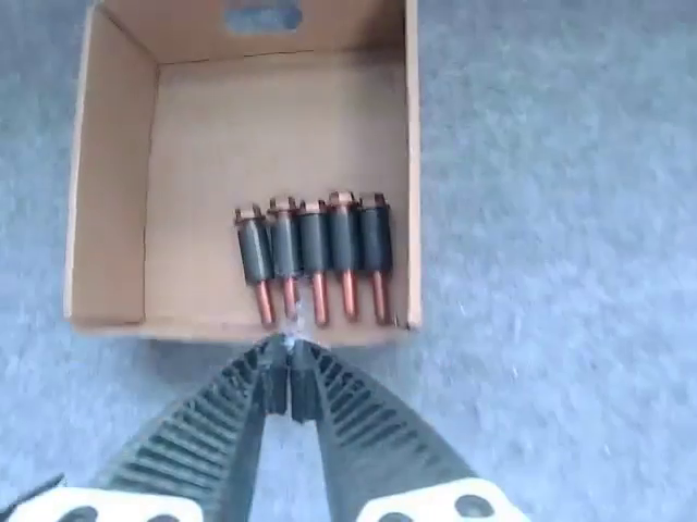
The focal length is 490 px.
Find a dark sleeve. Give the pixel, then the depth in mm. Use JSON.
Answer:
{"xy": [344, 240], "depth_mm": 292}

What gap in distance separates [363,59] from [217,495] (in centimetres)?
29.6

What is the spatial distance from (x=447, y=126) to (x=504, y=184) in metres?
0.051

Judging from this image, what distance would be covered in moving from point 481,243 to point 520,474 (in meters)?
0.130

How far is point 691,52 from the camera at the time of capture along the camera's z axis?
0.285 metres

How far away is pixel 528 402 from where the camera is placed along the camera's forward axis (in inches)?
10.91

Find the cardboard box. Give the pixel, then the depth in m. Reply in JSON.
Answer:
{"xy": [109, 195], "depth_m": 0.291}

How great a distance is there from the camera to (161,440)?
0.089 metres

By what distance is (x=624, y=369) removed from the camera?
0.270 metres

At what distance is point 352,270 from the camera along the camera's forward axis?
0.294 meters

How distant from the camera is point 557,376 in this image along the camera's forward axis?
0.905ft

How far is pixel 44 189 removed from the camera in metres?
0.360

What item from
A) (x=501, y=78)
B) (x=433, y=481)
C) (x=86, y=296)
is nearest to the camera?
(x=433, y=481)

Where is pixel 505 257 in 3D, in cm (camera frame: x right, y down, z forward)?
(9.6, 0.3, 29.0)

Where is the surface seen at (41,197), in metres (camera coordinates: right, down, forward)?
(-0.215, -0.039, 0.360)

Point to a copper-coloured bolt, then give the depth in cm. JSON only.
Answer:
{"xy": [350, 295], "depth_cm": 29.6}

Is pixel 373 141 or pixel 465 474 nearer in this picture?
pixel 465 474

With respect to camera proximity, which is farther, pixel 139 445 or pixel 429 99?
pixel 429 99

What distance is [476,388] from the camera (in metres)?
0.284

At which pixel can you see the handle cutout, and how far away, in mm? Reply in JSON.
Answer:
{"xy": [261, 16], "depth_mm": 310}

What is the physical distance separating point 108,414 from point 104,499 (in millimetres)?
293
